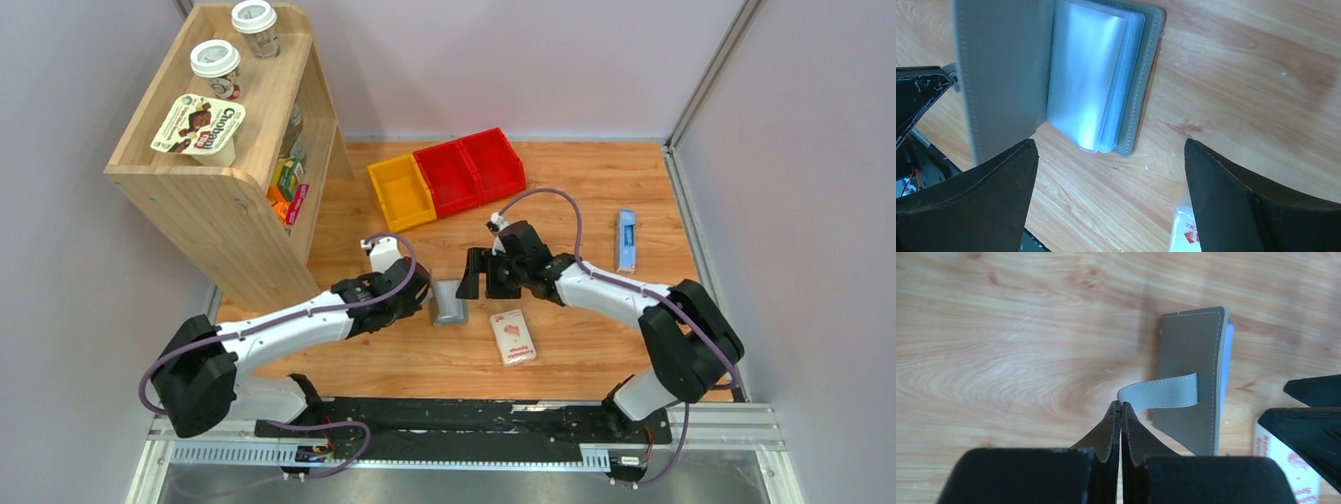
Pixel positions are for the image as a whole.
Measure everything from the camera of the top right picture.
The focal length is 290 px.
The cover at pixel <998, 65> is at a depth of 16.4 cm.
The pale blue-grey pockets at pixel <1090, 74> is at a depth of 18.6 cm.
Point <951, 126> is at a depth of 34.4 cm.
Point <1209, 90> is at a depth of 17.0 cm.
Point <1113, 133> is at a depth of 20.1 cm.
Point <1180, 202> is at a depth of 20.6 cm.
